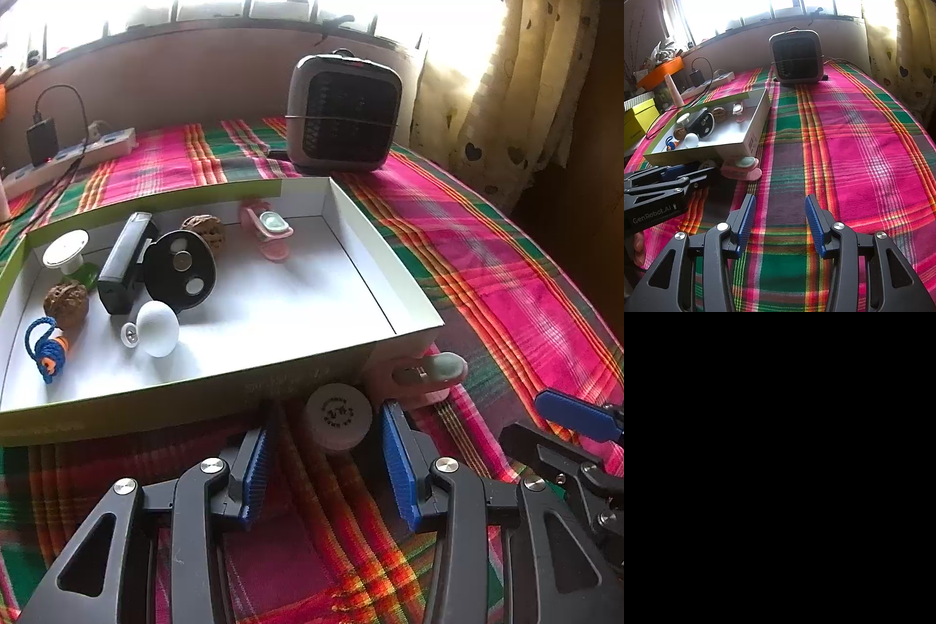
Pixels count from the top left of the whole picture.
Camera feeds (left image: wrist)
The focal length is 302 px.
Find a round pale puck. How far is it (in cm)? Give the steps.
Position in the image: (338, 417)
Endpoints: (312, 392), (361, 440)
Size in pixels = sqrt((361 - 312)^2 + (440 - 392)^2) = 69 px
Actual size: about 2.7 cm
Distance = focal length * actual size / size in pixels = 302 * 2.7 / 69 = 11.8 cm
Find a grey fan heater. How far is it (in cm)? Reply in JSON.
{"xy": [345, 125], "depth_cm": 25.4}
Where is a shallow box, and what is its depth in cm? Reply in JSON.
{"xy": [181, 394], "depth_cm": 9.4}
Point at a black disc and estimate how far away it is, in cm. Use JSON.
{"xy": [179, 275], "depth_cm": 14.4}
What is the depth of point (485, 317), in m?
0.194
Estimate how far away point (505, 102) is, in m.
0.477
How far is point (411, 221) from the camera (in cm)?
25.8
